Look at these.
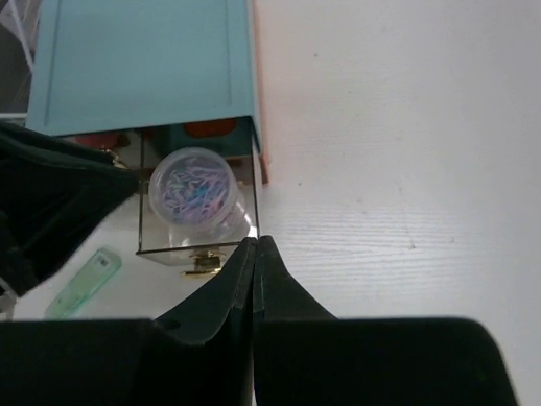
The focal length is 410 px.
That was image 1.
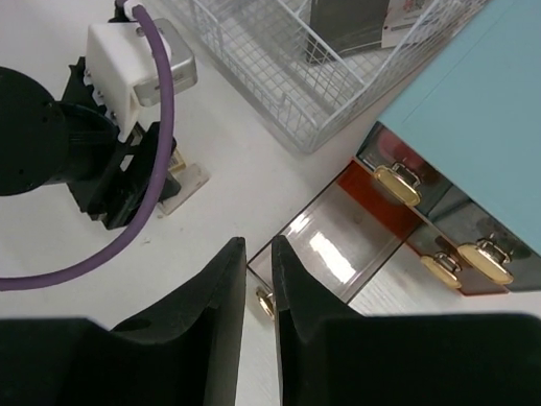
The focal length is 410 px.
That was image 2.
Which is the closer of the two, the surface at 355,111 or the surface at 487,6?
The surface at 487,6.
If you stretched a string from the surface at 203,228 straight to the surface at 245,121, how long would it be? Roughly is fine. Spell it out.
Twelve centimetres.
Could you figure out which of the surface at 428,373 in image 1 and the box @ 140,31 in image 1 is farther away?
The box @ 140,31 in image 1.
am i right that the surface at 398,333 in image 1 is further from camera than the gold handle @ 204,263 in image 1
No.
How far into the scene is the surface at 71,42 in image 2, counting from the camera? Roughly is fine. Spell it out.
Forty-five centimetres.
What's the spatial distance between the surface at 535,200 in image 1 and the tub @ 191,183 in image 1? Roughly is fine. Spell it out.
Thirty-three centimetres.
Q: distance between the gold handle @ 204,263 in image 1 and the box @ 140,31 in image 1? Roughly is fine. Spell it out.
Eighteen centimetres.
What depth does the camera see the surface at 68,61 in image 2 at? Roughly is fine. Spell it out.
Forty-four centimetres.
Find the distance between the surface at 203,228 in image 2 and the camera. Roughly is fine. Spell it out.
Forty centimetres.
